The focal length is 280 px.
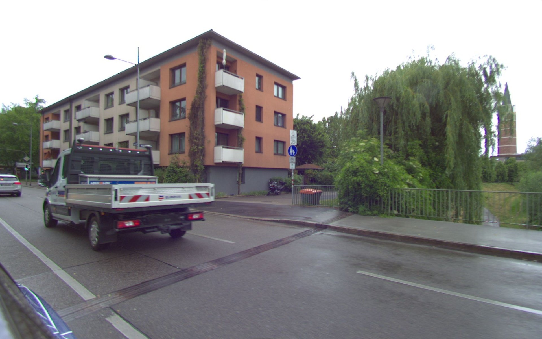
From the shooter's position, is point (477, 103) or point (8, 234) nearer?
point (8, 234)

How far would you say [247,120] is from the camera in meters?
24.0

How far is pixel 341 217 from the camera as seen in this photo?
1138cm

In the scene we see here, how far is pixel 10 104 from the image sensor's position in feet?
184

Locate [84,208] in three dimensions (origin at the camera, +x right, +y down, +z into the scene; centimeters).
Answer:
(-365, 77, 564)

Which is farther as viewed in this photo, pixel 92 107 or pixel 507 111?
pixel 92 107

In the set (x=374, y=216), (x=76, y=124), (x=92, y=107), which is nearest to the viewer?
(x=374, y=216)

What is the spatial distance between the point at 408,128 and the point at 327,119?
207 feet

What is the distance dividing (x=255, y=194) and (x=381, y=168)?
1423cm

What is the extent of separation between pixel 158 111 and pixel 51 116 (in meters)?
29.1

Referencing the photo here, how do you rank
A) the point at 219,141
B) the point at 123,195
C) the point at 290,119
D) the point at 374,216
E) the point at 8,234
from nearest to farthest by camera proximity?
the point at 123,195
the point at 8,234
the point at 374,216
the point at 219,141
the point at 290,119

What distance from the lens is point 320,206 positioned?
13.4 meters

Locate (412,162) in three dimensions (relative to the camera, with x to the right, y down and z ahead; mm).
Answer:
(6119, -253, 11803)

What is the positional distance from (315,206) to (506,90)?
10.8 meters

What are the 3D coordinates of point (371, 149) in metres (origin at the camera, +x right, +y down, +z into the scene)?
(4.24, -0.76, 11.37)

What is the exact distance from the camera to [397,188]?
32.9ft

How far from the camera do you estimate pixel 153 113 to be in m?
26.3

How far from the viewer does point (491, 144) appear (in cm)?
1249

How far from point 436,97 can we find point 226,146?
15465 mm

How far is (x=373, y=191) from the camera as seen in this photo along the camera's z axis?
10.4m

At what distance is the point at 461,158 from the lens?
13.0 m

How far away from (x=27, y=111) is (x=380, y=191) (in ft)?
235

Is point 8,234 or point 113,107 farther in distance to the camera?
point 113,107
